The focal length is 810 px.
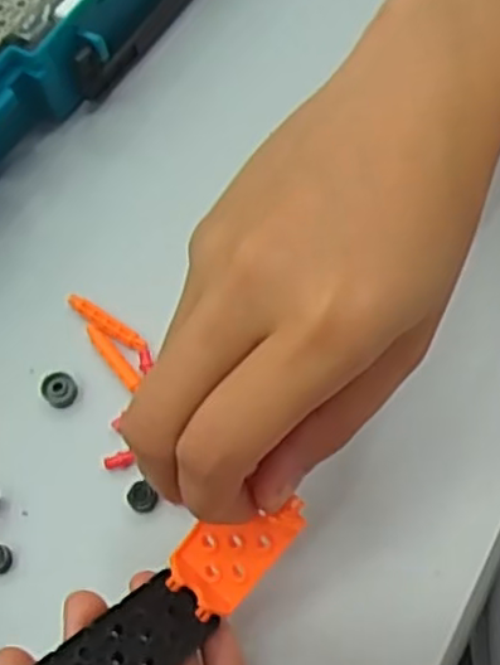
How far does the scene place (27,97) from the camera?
1.164 feet

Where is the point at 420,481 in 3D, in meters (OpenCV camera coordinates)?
(0.061, 0.054, 0.286)

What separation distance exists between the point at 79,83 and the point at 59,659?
0.240 meters

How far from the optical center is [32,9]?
0.338 meters

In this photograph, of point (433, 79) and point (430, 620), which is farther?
point (430, 620)

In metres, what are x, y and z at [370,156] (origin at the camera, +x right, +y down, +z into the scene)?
(0.030, -0.044, 0.201)

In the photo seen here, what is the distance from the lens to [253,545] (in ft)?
0.764

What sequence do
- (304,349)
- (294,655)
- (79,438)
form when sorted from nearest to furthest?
(304,349)
(294,655)
(79,438)

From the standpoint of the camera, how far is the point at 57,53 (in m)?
0.346

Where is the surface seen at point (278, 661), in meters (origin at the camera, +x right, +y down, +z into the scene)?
(0.009, 0.108, 0.259)

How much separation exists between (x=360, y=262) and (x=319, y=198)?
2.0 centimetres

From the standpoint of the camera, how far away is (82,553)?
27.7cm

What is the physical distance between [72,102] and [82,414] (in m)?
0.144

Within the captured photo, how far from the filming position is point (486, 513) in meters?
0.277

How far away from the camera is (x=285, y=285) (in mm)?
182

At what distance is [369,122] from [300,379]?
0.072m

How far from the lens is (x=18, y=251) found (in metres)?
0.336

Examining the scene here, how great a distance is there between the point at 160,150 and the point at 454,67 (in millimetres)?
173

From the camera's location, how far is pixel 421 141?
205 millimetres

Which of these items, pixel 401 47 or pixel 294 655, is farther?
pixel 294 655

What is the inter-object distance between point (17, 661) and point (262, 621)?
87 millimetres

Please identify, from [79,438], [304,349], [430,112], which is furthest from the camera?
[79,438]
